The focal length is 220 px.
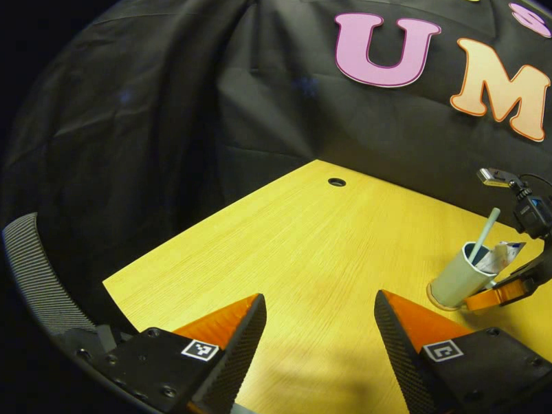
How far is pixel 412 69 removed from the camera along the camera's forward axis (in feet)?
1.31

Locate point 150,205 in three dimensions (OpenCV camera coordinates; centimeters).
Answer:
(-42.2, -0.7, 65.2)

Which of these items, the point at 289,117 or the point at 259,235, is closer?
the point at 259,235

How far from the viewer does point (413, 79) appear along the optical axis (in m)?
0.41

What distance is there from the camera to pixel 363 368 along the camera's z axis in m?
0.18

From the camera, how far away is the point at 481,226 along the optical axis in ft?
1.47

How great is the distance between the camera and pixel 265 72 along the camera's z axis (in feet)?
1.94

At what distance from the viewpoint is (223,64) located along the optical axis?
2.024 ft

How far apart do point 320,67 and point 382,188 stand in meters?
0.47

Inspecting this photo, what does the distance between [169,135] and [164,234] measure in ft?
1.27

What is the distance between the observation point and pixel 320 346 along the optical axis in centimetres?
21.6

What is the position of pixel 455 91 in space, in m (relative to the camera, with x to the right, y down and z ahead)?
(0.462, -0.372, 0.370)

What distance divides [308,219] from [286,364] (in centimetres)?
31.6

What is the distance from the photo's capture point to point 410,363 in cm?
5.7

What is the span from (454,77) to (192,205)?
1.01 meters

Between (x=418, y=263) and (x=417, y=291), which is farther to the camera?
(x=418, y=263)

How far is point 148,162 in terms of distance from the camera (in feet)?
1.93

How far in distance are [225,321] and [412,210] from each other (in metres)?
0.57

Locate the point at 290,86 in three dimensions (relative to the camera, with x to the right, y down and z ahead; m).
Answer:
(0.024, -0.425, 0.592)

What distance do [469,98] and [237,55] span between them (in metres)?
0.76
